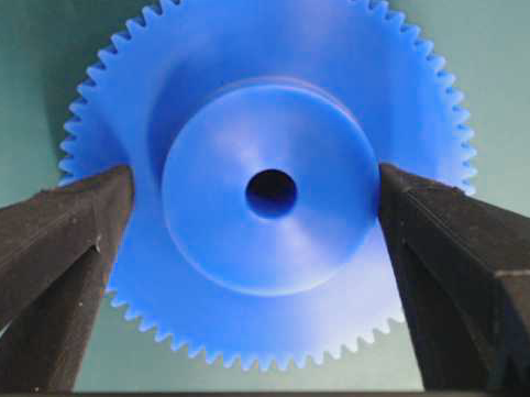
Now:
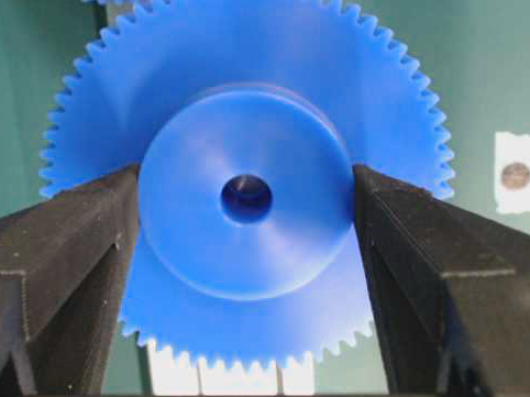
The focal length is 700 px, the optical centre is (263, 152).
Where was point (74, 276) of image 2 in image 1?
on the gripper
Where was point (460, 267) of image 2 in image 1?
on the gripper
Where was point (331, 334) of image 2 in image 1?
moved
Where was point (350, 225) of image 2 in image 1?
moved
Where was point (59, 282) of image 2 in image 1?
on the gripper
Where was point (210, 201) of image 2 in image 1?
moved
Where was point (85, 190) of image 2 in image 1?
on the gripper
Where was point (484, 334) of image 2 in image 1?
on the gripper
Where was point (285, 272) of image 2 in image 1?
moved
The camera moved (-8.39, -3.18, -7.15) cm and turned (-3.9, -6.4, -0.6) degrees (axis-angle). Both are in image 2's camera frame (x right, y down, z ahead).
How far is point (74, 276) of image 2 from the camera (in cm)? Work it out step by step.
Match in image 1: it moves with the camera, so can't triangulate
Estimated depth ≈ 11.6 cm
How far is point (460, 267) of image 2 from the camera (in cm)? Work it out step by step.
Match in image 1: it moves with the camera, so can't triangulate
Estimated depth ≈ 9.9 cm
